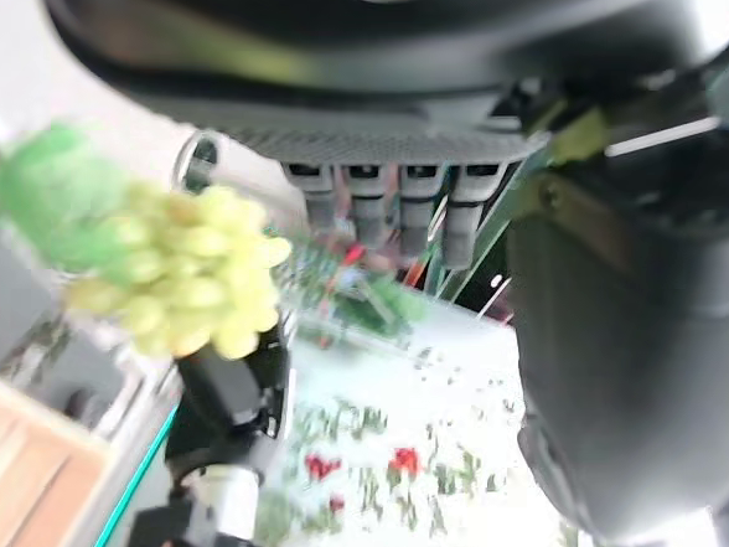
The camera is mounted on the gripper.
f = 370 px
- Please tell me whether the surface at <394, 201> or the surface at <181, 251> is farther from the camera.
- the surface at <181, 251>
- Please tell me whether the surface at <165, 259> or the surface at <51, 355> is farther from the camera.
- the surface at <51, 355>
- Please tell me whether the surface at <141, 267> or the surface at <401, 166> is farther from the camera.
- the surface at <141, 267>
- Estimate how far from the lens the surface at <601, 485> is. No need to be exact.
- about 0.07 metres
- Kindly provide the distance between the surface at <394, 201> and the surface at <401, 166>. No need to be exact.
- about 0.04 metres
